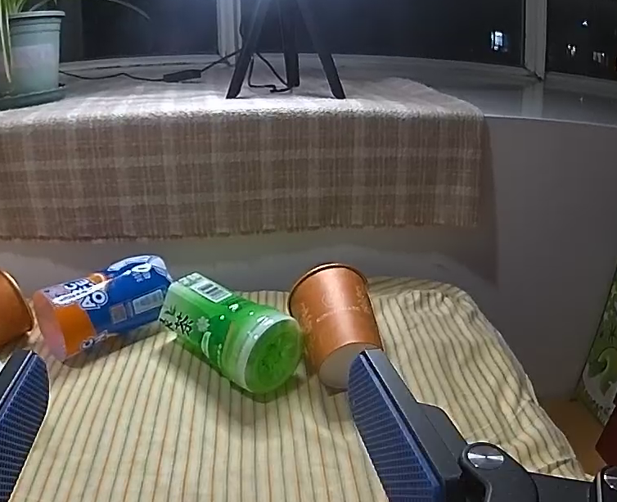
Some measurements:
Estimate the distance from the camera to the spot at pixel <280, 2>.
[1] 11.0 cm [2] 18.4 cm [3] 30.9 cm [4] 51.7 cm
4
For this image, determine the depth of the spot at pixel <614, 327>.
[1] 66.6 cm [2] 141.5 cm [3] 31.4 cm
1
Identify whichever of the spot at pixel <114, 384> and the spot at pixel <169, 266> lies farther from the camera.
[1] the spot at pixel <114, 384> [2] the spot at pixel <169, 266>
2
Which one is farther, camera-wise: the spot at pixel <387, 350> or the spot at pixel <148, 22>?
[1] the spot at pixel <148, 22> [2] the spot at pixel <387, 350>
1
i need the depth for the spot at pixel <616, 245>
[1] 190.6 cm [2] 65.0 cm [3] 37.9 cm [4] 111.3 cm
2
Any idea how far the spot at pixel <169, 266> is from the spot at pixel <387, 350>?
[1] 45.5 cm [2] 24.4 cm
2
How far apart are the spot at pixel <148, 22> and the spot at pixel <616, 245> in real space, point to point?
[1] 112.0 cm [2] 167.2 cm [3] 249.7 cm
1
